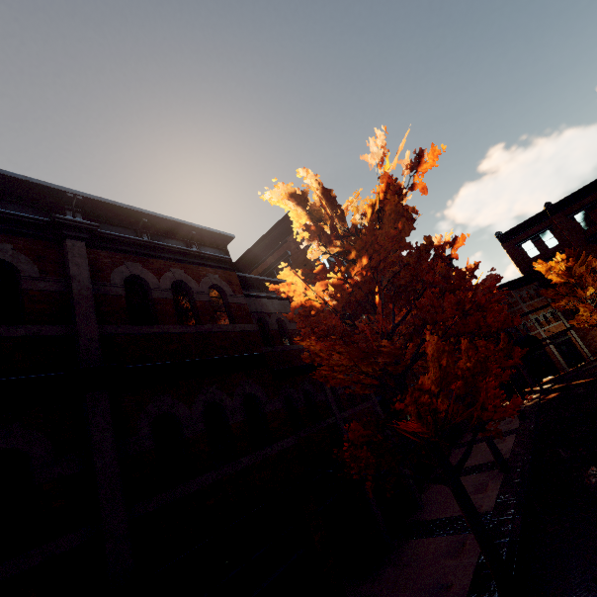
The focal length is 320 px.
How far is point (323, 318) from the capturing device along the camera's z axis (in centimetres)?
656

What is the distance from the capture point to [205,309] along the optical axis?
23.8ft

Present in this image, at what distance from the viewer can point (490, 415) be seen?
630 centimetres

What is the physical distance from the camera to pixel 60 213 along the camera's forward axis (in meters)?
5.83

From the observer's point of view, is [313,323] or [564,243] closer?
[313,323]

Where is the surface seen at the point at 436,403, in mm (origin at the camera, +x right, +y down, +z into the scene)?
(2977, 2271, 6847)

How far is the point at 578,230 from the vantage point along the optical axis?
1267 inches

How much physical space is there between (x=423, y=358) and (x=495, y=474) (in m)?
5.12

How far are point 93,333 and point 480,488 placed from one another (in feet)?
44.8

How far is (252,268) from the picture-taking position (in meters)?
20.0

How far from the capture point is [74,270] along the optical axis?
211 inches

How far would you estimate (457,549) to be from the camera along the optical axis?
8.52 m

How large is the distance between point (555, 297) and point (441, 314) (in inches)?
1285

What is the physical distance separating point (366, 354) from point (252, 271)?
14663 mm

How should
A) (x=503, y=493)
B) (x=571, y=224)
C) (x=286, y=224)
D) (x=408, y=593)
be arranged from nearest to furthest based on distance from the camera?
1. (x=408, y=593)
2. (x=503, y=493)
3. (x=286, y=224)
4. (x=571, y=224)

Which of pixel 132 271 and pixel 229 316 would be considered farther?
pixel 229 316

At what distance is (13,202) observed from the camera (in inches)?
210

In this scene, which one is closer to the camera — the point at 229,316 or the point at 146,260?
the point at 146,260

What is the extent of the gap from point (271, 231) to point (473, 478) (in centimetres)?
1537

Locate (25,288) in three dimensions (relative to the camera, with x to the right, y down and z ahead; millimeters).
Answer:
(-4199, -161, 4821)

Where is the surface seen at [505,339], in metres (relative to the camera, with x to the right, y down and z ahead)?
(16.30, 3.22, 25.04)

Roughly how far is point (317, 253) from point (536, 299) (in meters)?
32.9

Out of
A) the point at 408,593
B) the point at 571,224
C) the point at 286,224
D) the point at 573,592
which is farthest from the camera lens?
the point at 571,224
